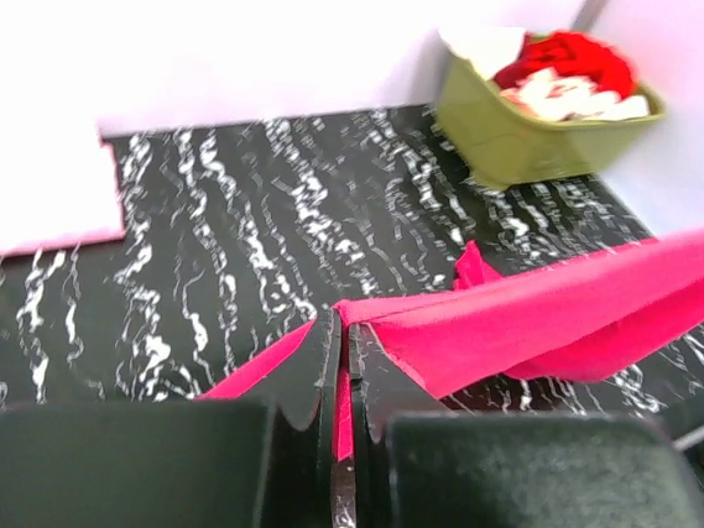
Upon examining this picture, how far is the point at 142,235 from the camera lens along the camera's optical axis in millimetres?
680

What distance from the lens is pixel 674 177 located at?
0.90m

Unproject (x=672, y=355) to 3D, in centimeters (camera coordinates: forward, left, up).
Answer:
(72.3, -48.5, -13.9)

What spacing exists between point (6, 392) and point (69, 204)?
0.833 feet

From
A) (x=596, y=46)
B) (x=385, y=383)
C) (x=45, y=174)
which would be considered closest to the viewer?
(x=385, y=383)

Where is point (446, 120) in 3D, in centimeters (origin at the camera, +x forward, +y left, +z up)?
(91.2, -17.9, 27.3)

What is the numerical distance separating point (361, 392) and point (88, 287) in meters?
0.63

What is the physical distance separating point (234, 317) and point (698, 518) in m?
0.63

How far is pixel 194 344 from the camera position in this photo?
596 mm

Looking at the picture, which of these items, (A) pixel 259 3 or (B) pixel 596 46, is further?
(B) pixel 596 46

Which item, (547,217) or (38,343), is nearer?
(38,343)

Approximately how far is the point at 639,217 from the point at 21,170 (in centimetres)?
104.2

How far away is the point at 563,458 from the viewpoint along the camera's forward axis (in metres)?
0.03

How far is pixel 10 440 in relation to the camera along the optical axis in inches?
1.28

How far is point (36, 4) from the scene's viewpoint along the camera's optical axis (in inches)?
23.56

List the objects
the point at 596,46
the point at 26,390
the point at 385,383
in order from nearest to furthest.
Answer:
1. the point at 385,383
2. the point at 26,390
3. the point at 596,46

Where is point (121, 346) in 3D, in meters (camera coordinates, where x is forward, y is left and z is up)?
(0.577, 0.276, -0.099)

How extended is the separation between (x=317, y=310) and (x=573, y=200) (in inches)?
21.87

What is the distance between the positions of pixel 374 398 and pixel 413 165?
0.83 metres

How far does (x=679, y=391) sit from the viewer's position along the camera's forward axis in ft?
2.25

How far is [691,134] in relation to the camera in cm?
85.3

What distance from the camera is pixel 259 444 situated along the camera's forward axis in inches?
1.42

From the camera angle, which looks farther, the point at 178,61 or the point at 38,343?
the point at 178,61
